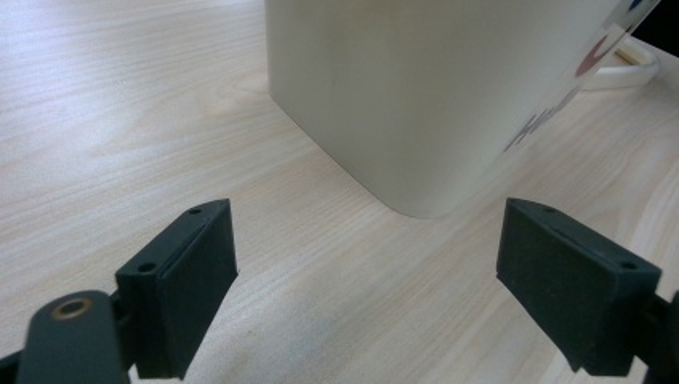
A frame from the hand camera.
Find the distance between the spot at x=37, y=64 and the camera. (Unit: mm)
198
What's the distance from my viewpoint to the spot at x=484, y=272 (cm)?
16.0
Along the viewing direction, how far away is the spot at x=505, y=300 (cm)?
15.3
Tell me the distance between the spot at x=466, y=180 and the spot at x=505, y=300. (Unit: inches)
2.2
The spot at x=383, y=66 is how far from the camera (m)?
0.133
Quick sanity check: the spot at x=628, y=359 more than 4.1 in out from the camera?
no
